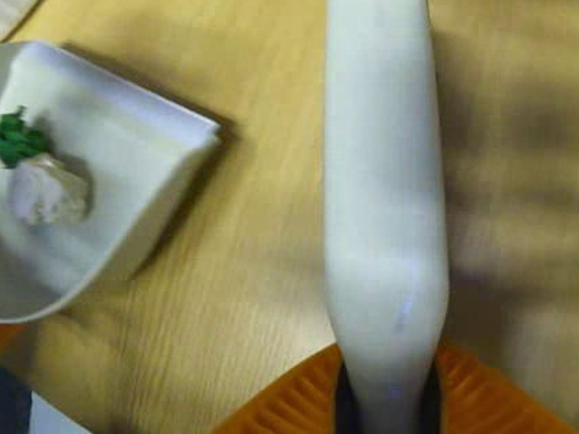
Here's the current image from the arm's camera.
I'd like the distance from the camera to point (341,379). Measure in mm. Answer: 112 millimeters.
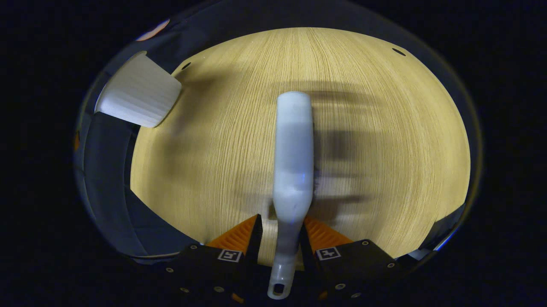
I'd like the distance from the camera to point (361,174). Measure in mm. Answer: 134 millimeters.
